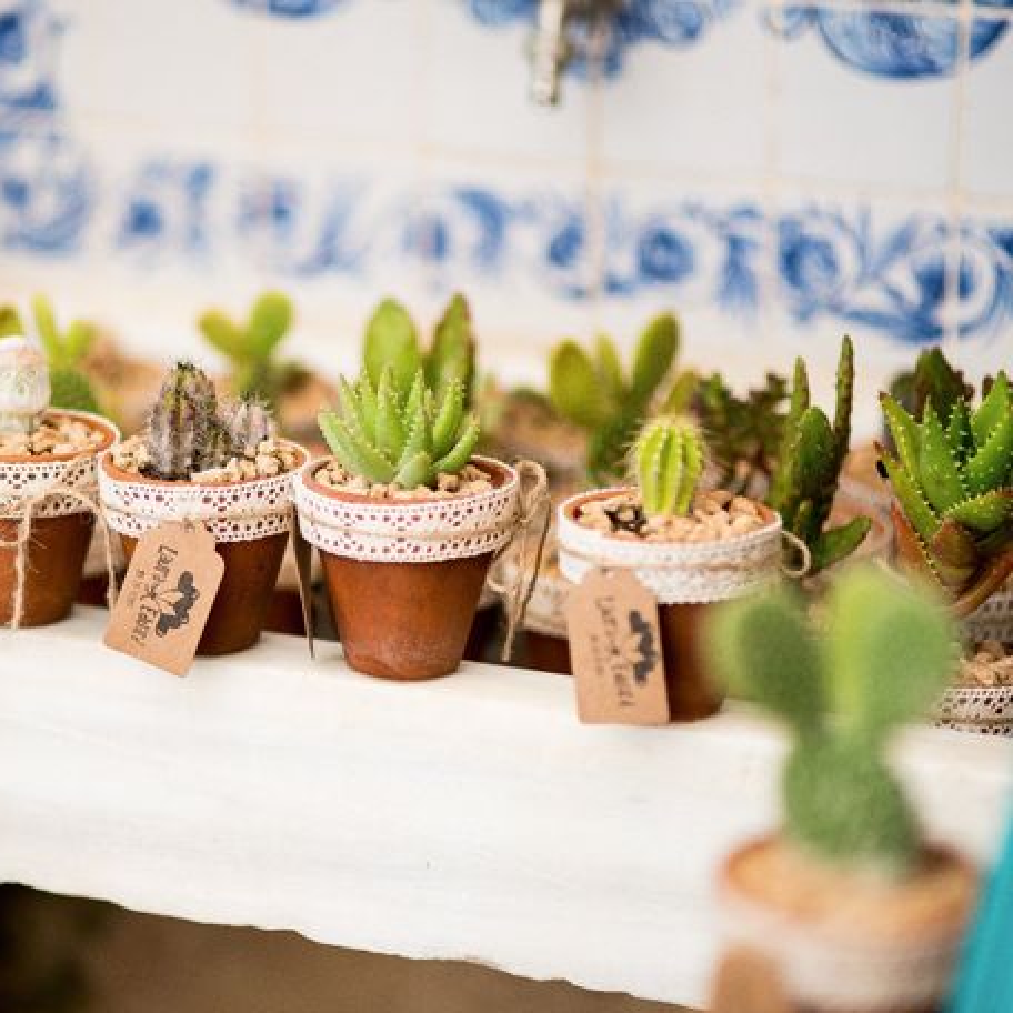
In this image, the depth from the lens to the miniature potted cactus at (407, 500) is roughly 85.3 centimetres.
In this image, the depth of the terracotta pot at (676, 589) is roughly 82.8 centimetres.
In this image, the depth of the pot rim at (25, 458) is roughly 90.1 centimetres.
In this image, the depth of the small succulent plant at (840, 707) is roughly 68.2 centimetres.
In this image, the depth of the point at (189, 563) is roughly 87.5 centimetres.
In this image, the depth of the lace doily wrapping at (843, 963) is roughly 65.2 centimetres.
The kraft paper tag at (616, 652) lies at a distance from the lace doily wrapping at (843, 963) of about 19.5 centimetres.
